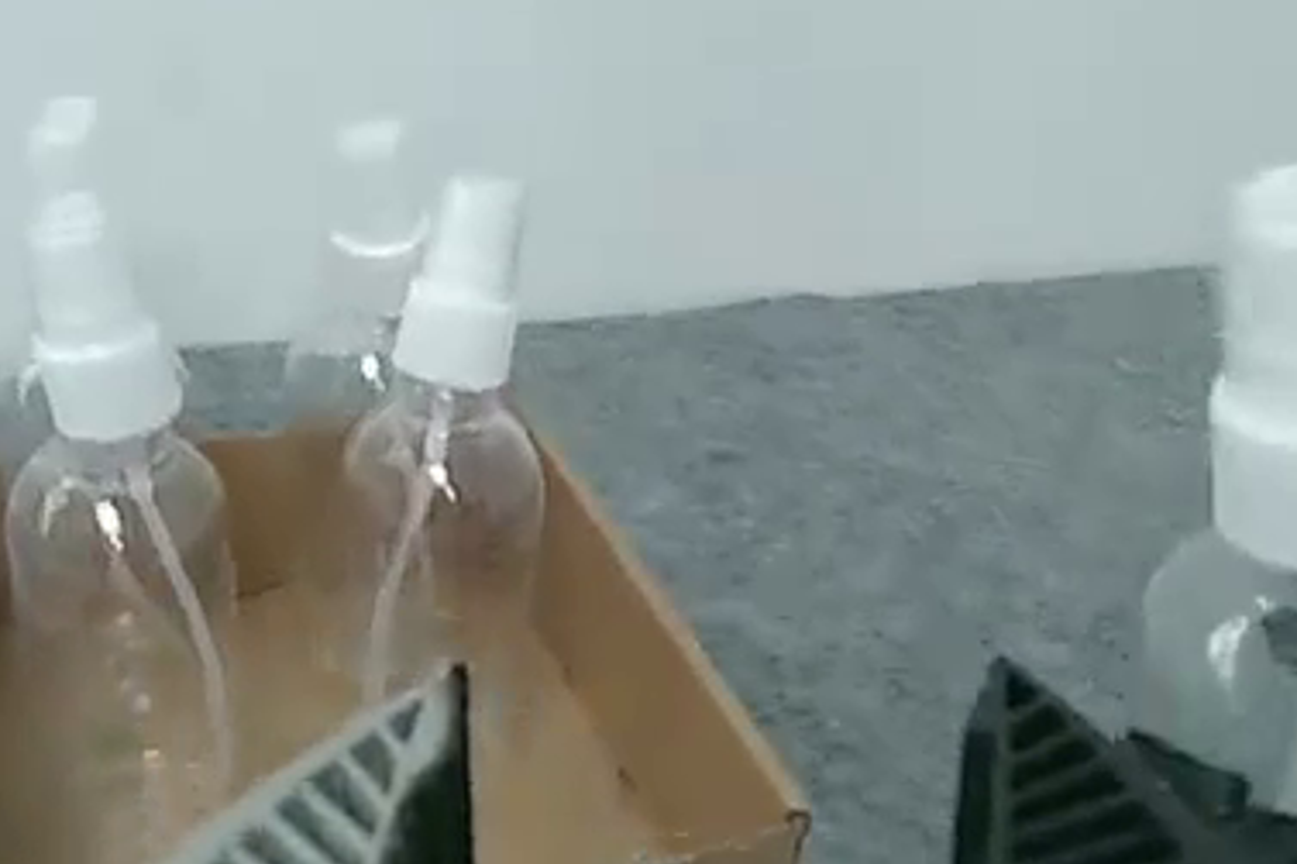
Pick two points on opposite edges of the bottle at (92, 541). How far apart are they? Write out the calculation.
Actual size ≈ 4.6 cm
Opposite edges: (7, 549), (226, 529)
Size in pixels = √((226 − 7)² + (549 − 529)²) = 220 px
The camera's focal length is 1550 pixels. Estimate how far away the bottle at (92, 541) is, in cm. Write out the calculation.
Depth = focal length × actual size ÷ size in pixels = 1550 × 4.6 ÷ 220 = 32.4 cm
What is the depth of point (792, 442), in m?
0.534
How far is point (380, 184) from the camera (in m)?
0.372
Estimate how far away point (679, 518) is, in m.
0.493
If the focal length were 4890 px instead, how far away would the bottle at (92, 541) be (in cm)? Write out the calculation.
Depth = focal length × actual size ÷ size in pixels = 4890 × 4.6 ÷ 220 = 102.2 cm
